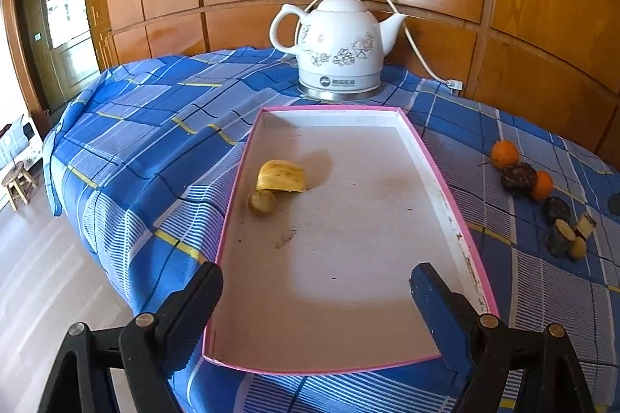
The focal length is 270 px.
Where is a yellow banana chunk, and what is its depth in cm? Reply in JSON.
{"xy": [278, 175], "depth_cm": 23.4}
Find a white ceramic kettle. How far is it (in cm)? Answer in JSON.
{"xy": [340, 50], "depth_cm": 35.9}
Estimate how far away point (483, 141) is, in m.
0.34
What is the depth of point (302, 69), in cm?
41.5
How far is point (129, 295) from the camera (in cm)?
18.5
